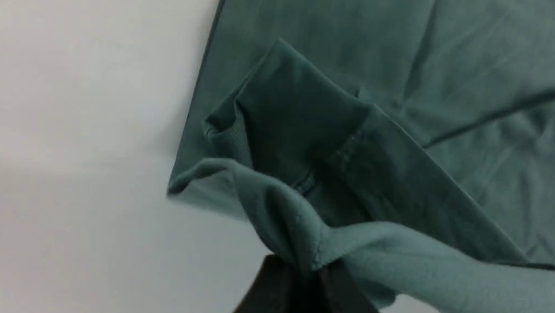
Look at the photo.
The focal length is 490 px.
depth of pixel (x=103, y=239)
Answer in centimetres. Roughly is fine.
31 cm
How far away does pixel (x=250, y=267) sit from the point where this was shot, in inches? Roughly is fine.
13 in
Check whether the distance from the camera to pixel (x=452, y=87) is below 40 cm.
yes
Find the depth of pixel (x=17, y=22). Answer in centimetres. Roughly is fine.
31 cm
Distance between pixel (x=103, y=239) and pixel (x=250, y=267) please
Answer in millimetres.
96 mm
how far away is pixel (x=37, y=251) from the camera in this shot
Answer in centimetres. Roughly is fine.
31 cm
